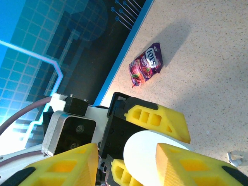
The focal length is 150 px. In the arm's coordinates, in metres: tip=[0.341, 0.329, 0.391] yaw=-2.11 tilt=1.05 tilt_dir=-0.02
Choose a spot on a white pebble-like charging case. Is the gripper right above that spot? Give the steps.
White pebble-like charging case: at (145, 153)
Going straight down, the gripper lands at: (152, 151)
Offset right in the picture ≈ -0.007 m
Offset up in the picture ≈ -0.001 m
Picture right, in the arm's axes = (cos(yaw), sin(yaw)) = (cos(-2.11), sin(-2.11)) = (-0.513, -0.858)
Picture up, in the arm's axes = (-sin(yaw), cos(yaw)) = (0.858, -0.513)
Move = offset right · picture right + offset up · picture up = -0.007 · (-0.513, -0.858) + (-0.001) · (0.858, -0.513) = (0.003, 0.007) m
Target = tip + move = (0.341, 0.329) + (0.003, 0.007) = (0.344, 0.336) m
Distance to move = √(0.003² + 0.007²) = 0.008 m
Lined up (within 0.02 m)? 0.008 < 0.02, so yes
